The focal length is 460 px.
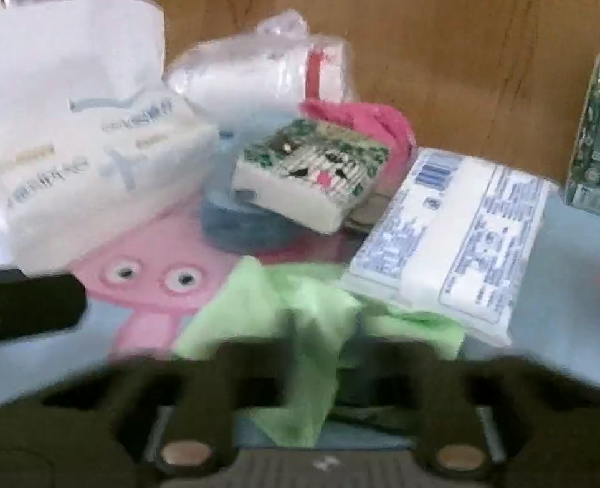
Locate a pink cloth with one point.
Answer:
[366,121]

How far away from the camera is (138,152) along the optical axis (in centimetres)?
23.1

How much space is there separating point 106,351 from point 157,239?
2.91 inches

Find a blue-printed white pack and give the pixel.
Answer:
(453,240)

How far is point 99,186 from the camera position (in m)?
0.21

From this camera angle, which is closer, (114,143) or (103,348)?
(103,348)

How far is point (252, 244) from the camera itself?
0.698 ft

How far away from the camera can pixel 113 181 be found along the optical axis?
222 mm

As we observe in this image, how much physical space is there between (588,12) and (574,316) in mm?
227

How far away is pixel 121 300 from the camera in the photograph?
17.7 centimetres

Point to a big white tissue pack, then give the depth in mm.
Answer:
(80,177), 206 mm

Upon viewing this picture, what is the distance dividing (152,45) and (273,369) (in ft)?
0.85

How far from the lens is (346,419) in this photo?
0.395 feet

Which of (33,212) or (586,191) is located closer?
(33,212)

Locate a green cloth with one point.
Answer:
[310,308]

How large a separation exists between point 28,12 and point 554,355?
288 millimetres

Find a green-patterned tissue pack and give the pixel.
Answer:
(313, 174)

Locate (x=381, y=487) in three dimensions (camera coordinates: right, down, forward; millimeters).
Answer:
(10, 32, 53)

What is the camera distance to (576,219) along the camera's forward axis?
0.813 ft

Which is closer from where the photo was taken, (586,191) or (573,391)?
(573,391)

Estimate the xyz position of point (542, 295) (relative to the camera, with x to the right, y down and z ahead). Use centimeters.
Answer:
(11.0, 2.5, 18.8)

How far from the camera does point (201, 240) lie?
8.56 inches
